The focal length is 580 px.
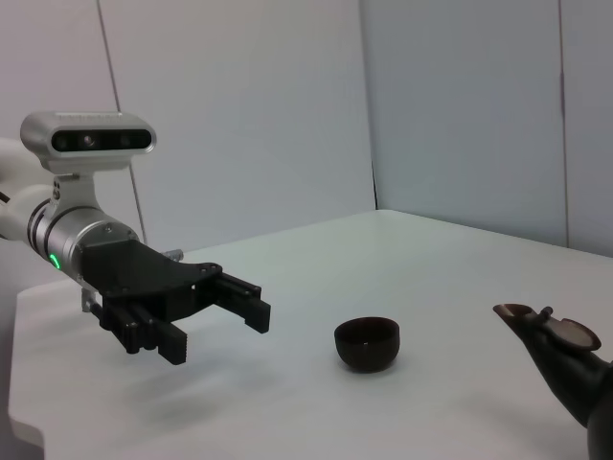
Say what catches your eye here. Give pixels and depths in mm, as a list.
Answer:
- teacup (367,342): 472 mm

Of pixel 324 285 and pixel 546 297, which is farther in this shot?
pixel 324 285

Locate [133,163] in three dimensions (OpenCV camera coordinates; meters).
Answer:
(-0.258, -0.098, 0.839)

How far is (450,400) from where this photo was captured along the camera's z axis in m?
0.397

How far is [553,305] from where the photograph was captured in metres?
0.534

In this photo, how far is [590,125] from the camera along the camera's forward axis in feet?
2.108

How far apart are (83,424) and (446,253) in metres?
0.468

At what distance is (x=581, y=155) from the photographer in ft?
2.166

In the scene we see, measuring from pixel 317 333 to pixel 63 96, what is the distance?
0.505m

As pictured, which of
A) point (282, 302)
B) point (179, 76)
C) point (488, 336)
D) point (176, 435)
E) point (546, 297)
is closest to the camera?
point (176, 435)

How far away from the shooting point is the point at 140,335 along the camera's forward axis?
35.6 cm

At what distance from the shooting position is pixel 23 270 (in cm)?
79.5

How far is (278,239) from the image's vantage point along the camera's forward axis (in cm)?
91.3

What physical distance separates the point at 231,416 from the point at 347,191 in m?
0.639

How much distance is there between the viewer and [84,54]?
787mm

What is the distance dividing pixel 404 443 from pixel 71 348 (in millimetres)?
361

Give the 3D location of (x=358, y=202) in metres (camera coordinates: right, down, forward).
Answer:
(0.081, -0.051, 1.018)

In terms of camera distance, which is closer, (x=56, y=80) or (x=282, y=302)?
(x=282, y=302)
